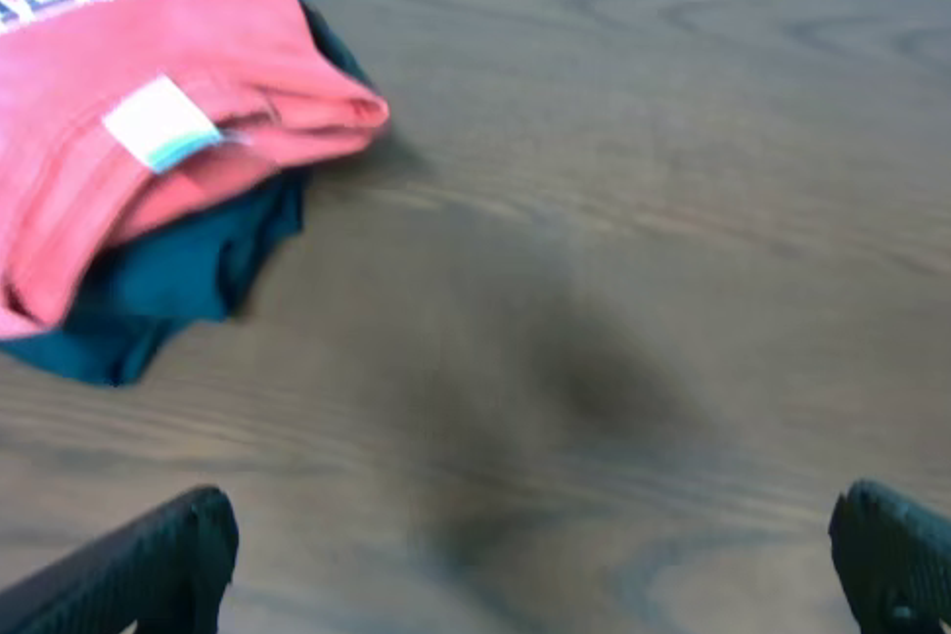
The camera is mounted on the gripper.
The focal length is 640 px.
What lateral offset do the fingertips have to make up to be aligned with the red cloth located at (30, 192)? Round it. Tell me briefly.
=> Around 22 cm to the left.
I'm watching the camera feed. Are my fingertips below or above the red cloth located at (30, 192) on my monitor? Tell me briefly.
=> The fingertips appear below the red cloth located at (30, 192) in the photo.
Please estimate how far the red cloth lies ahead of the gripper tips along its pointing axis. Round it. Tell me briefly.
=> The red cloth is 19 cm ahead.
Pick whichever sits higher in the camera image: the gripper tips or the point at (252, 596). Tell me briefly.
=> In the camera image, the gripper tips appear higher than the point at (252, 596).
